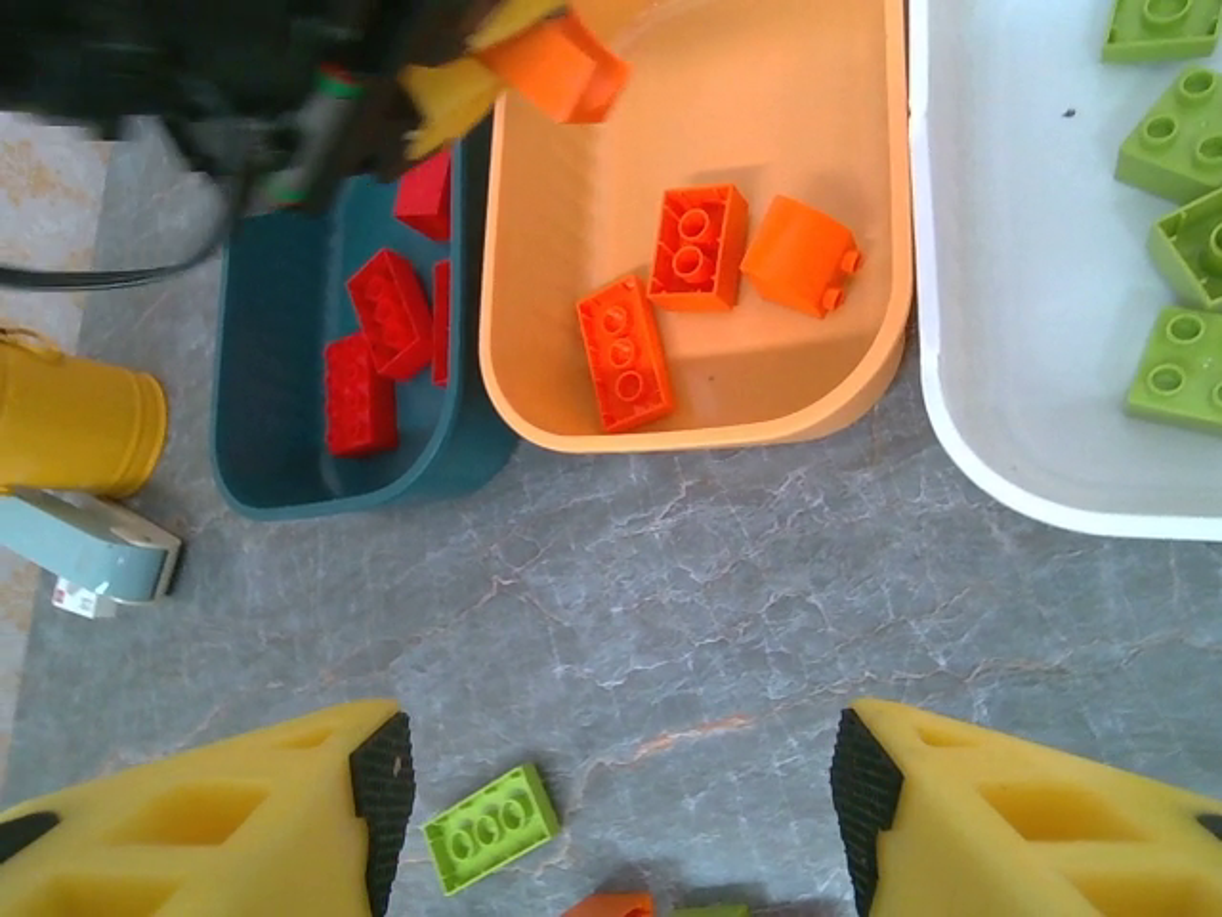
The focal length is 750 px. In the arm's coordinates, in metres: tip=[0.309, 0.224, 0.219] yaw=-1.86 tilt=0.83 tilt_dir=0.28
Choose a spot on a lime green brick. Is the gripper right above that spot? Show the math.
Lime green brick: at (1177, 386)
Where the gripper would land: (911, 657)
Error right in the image ≈ 0.086 m
Error up in the image ≈ 0.080 m
Image right, in the arm's axes = (cos(yaw), sin(yaw)) = (cos(-1.86), sin(-1.86)) = (-0.285, -0.958)
Image up, in the arm's axes = (-sin(yaw), cos(yaw)) = (0.958, -0.285)
Move = error right × image right + error up × image up = 0.086 × (-0.285, -0.958) + 0.080 × (0.958, -0.285) = (0.052, -0.105) m
New position = tip + move = (0.309, 0.224) + (0.052, -0.105) = (0.361, 0.119) m
Length of the move = √(0.052² + (-0.105)²) = 0.117 m
Lined up (within 0.02 m)? 0.117 ≥ 0.02, so no
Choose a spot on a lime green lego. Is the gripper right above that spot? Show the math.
Lime green lego: at (506, 820)
Where the gripper would land: (911, 657)
Error right in the image ≈ -0.168 m
Error up in the image ≈ -0.072 m
Image right, in the arm's axes = (cos(yaw), sin(yaw)) = (cos(-1.86), sin(-1.86)) = (-0.285, -0.958)
Image up, in the arm's axes = (-sin(yaw), cos(yaw)) = (0.958, -0.285)
Move = error right × image right + error up × image up = -0.168 × (-0.285, -0.958) + (-0.072) × (0.958, -0.285) = (-0.021, 0.181) m
New position = tip + move = (0.309, 0.224) + (-0.021, 0.181) = (0.288, 0.405) m
Length of the move = √((-0.021)² + 0.181²) = 0.182 m
Lined up (within 0.02 m)? 0.182 ≥ 0.02, so no
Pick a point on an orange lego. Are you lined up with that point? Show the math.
Orange lego: at (621, 335)
Where the gripper would land: (911, 657)
Error right in the image ≈ -0.106 m
Error up in the image ≈ 0.135 m
Image right, in the arm's axes = (cos(yaw), sin(yaw)) = (cos(-1.86), sin(-1.86)) = (-0.285, -0.958)
Image up, in the arm's axes = (-sin(yaw), cos(yaw)) = (0.958, -0.285)
Move = error right × image right + error up × image up = -0.106 × (-0.285, -0.958) + 0.135 × (0.958, -0.285) = (0.160, 0.063) m
New position = tip + move = (0.309, 0.224) + (0.160, 0.063) = (0.469, 0.287) m
Length of the move = √(0.160² + 0.063²) = 0.172 m
Lined up (within 0.02 m)? 0.172 ≥ 0.02, so no
